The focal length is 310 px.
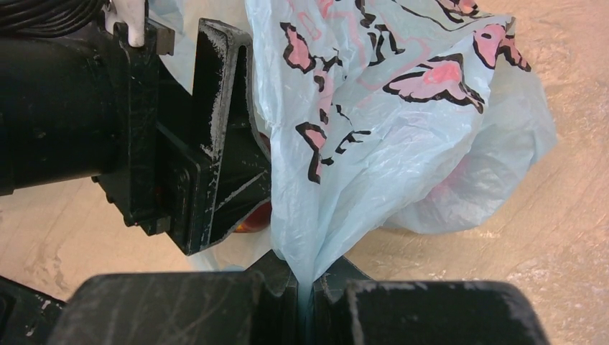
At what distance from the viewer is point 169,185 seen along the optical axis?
13.7 cm

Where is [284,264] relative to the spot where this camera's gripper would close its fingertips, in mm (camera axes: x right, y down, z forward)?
(-6, -1, -58)

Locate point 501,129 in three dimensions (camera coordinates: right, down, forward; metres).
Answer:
(0.118, -0.029, 0.190)

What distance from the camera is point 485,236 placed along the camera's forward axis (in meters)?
0.259

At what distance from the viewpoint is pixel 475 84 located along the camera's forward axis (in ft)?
0.479

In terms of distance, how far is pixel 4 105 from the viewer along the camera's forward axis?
0.309 ft

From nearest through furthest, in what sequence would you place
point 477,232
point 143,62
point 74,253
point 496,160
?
point 143,62 < point 496,160 < point 477,232 < point 74,253

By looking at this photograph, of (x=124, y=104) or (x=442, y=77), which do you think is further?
(x=442, y=77)

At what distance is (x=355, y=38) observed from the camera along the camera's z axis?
0.496 feet

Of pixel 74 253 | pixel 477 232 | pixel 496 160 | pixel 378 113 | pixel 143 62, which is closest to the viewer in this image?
pixel 143 62

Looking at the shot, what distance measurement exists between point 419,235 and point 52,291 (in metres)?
0.386

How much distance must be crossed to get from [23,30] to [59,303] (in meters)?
0.331

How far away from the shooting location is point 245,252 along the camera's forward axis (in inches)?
11.79

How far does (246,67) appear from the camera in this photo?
0.116 meters

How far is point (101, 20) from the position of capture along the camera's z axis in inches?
4.34

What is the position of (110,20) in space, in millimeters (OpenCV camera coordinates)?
(-70, -55, 108)

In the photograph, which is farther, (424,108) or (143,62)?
(424,108)

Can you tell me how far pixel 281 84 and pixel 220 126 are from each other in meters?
0.031

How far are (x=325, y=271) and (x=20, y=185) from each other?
0.363 feet

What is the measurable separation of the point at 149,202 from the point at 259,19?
3.49 inches

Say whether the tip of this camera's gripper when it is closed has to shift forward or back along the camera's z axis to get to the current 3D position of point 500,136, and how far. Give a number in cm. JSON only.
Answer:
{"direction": "forward", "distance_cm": 4.3}

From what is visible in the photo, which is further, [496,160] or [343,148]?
[496,160]

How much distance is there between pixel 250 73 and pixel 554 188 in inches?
10.50

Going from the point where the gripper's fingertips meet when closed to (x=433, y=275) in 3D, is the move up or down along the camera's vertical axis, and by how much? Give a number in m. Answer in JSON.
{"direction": "down", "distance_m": 0.057}

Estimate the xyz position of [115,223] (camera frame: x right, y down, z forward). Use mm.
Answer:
(-210, 50, 333)

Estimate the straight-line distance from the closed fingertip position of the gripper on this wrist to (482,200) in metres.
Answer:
0.125

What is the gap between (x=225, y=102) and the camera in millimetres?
114
